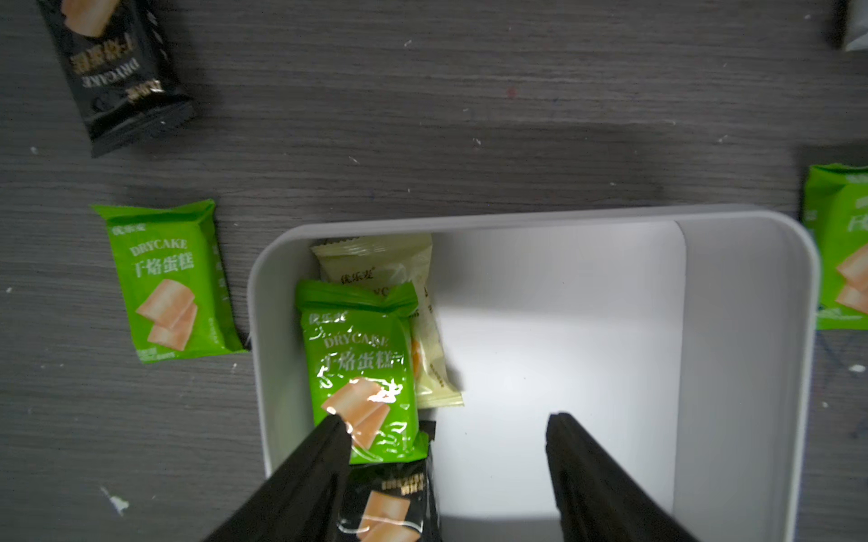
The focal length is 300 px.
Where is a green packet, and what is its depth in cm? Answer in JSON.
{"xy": [164, 241], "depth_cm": 14.4}
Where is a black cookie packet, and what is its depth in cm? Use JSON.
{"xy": [387, 506], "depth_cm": 13.4}
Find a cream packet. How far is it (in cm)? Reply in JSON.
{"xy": [375, 262], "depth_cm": 13.6}
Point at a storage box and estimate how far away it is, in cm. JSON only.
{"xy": [634, 319], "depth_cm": 15.3}
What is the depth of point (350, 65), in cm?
14.3
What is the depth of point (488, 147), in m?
0.146
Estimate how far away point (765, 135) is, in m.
0.142
